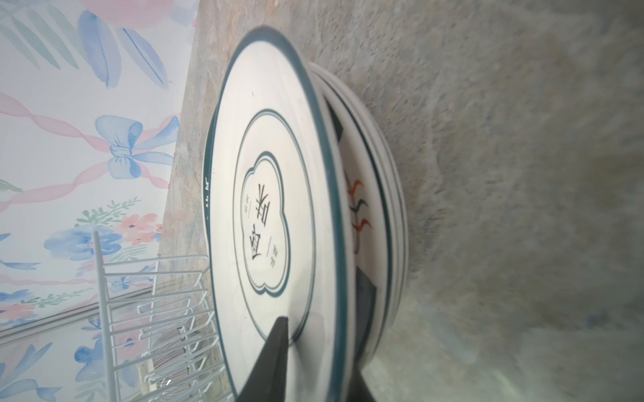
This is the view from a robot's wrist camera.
Operator: Tell which is farther away: the point at (369,32) or the point at (361,377).
Robot: point at (369,32)
Operator: Which sits in front relative to the camera, the point at (91,46) or the point at (434,197)?
Robot: point at (434,197)
Operator: The point at (122,194) and the point at (87,15): which of them is farther from the lens?
Robot: point at (122,194)
Operator: I'm wondering how far the point at (361,377) is from the point at (434,197). Use cm. Roughly is fine. Leave out the unit.
Robot: 7
Operator: how far is the point at (87,15) from the point at (369,32) in real life
Use cm. Roughly is fine. Leave out the unit.
Robot: 35
